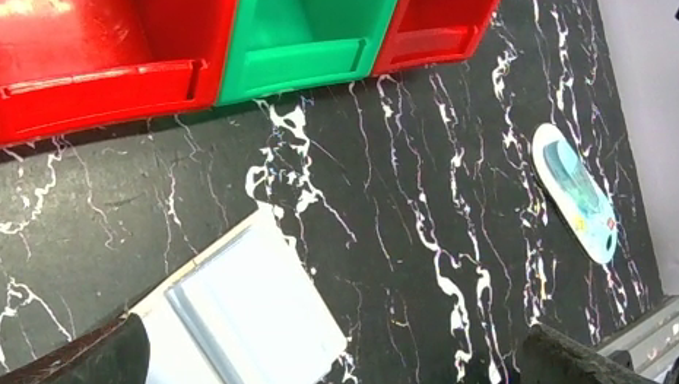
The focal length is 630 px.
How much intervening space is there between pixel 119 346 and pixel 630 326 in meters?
0.658

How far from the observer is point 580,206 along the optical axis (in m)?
0.631

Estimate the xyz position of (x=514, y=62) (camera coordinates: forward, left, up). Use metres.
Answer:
(0.604, -0.164, 0.120)

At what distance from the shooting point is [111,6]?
0.337 m

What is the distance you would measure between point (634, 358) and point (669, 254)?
0.169 m

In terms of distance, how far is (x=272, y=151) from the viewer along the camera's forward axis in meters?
0.394

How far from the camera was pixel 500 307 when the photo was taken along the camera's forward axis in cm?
51.7

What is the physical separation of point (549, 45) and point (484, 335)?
31.9cm

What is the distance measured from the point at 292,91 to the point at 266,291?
13.5 centimetres

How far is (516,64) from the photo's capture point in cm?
60.3

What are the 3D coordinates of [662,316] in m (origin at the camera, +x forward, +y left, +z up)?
(0.716, -0.373, -0.143)

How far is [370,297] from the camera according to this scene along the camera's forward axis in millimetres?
424

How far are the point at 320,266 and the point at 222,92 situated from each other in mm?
128

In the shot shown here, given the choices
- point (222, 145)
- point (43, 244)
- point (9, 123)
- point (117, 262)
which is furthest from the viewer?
point (222, 145)

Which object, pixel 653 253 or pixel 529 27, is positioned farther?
pixel 653 253

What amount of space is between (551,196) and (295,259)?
312mm

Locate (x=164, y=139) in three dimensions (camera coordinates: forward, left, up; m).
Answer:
(0.348, 0.095, 0.028)

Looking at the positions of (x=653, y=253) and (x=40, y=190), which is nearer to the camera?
(x=40, y=190)

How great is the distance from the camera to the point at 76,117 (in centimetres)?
28.6

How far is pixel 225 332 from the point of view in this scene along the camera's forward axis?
1.090ft

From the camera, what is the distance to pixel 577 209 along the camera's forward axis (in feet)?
2.049

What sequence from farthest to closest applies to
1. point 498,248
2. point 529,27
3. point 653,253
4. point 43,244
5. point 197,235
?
point 653,253 → point 529,27 → point 498,248 → point 197,235 → point 43,244
